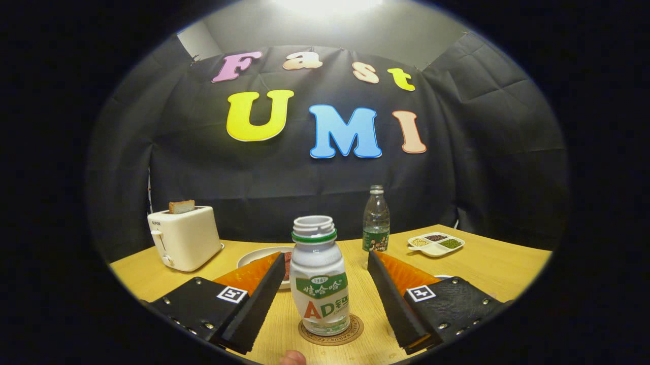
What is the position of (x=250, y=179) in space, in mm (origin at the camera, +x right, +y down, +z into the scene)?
(-331, -44, 635)

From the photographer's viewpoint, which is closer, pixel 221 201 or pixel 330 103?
pixel 221 201

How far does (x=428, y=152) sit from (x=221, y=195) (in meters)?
1.165

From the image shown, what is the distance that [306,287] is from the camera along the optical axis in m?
0.113

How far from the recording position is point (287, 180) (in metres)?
0.676

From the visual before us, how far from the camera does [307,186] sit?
697mm

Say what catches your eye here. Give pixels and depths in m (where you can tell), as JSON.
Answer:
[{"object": "coaster", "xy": [331, 340]}, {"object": "bottle", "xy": [320, 276], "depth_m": 0.114}, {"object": "table", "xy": [487, 261]}]

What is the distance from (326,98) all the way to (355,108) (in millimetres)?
164

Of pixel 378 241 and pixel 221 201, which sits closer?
pixel 378 241

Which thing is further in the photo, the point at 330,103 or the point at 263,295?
the point at 330,103

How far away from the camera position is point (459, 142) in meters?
0.825

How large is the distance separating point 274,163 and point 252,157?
0.107 meters

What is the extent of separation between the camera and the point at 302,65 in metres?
0.717

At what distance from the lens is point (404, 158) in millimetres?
847

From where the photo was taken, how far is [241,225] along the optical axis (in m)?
0.618

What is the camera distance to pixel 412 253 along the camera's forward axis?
39.3 centimetres

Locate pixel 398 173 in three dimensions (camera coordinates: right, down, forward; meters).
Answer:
(0.367, -0.094, 0.832)

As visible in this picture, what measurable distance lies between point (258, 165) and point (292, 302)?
0.601m
